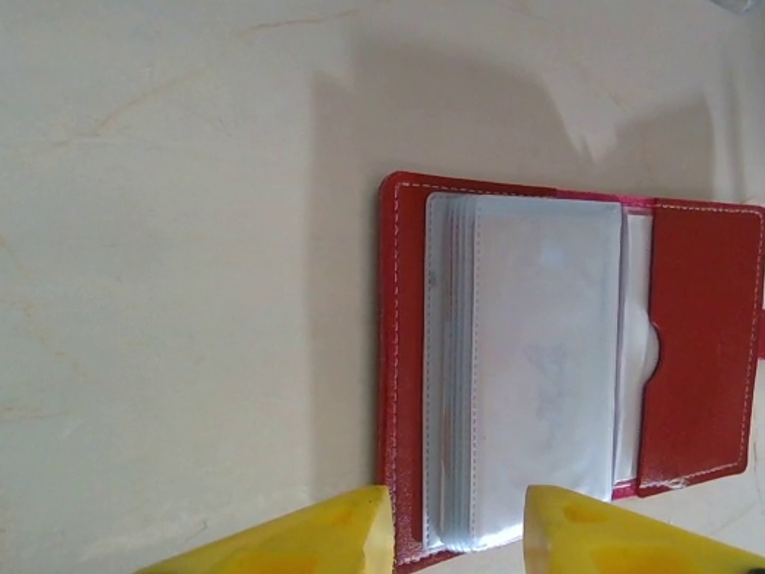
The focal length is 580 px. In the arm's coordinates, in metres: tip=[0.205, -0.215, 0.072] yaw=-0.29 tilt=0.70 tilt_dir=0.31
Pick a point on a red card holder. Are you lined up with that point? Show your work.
Red card holder: at (708, 319)
Spot straight below the gripper: (325, 431)
Gap right in the picture ~ 0.141 m
Gap up in the picture ~ 0.017 m
Picture right, in the arm's axes = (cos(yaw), sin(yaw)) = (cos(-0.29), sin(-0.29)) = (0.958, -0.286)
Picture up, in the arm's axes = (-sin(yaw), cos(yaw)) = (0.286, 0.958)
Move = gap right * picture right + gap up * picture up = 0.141 * (0.958, -0.286) + 0.017 * (0.286, 0.958) = (0.140, -0.024) m
Goal = tip + move = (0.205, -0.215) + (0.140, -0.024) = (0.345, -0.239) m
Length of the move = sqrt(0.140**2 + (-0.024)**2) = 0.142 m
Lined up (within 0.02 m)? 0.142 >= 0.02, so no
